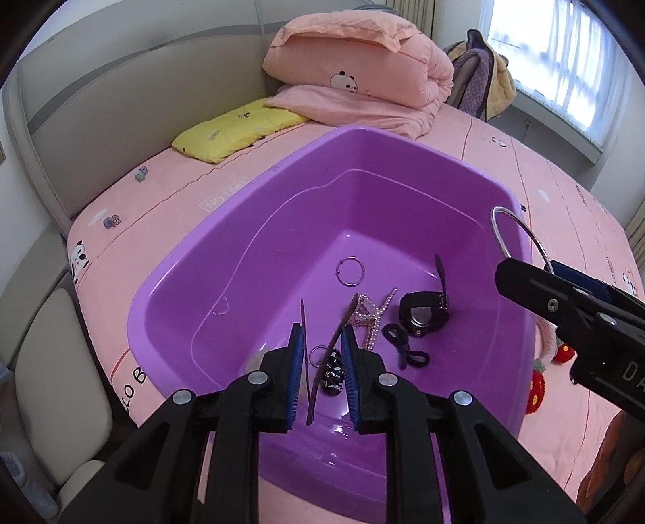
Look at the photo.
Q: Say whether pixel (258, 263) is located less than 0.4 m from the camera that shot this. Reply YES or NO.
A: YES
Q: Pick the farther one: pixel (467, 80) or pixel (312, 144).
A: pixel (467, 80)
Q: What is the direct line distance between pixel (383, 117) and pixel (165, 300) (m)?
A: 0.784 m
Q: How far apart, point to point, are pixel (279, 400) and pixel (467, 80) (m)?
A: 1.653 m
